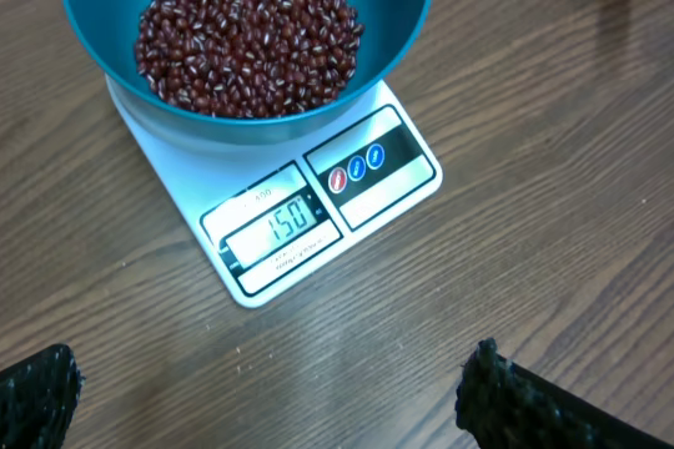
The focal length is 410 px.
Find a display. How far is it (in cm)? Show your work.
Location: (273, 230)
Edges: (234, 254), (309, 208)
Span in the image = √((309 − 234)² + (254 − 208)²) = 88 px
Physical span ≈ 5.2 cm
Distance = focal length × physical span ÷ span in the image = 410 × 5.2 ÷ 88 = 24.2 cm
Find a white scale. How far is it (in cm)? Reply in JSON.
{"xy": [282, 203], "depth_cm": 24.2}
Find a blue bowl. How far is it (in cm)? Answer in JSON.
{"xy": [105, 19], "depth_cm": 20.0}
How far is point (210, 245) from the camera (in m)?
0.23
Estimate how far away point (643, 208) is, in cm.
27.0
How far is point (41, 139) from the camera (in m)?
0.27
